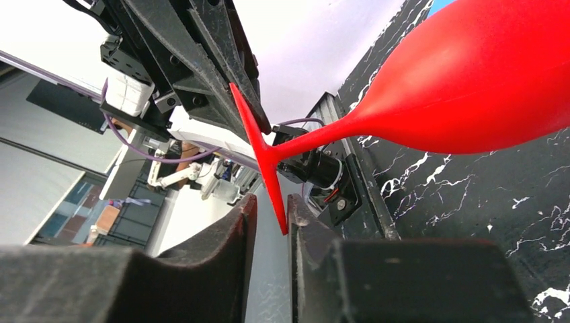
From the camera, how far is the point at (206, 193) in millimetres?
around 1507 mm

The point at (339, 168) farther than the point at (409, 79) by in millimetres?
around 413 mm

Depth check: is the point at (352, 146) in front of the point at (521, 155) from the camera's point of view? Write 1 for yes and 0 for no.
0

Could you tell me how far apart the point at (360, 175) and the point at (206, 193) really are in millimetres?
around 1144 mm

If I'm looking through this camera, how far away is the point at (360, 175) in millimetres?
around 506 mm

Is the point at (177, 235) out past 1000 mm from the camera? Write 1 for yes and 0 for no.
1

